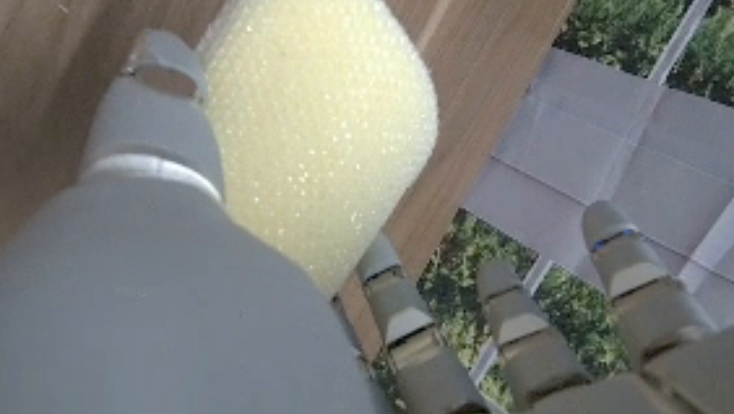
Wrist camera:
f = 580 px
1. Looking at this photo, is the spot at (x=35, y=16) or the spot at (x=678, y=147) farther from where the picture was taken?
The spot at (x=678, y=147)
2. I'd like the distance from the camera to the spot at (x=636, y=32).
48.8 centimeters
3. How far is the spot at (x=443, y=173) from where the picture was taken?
46.3 centimeters
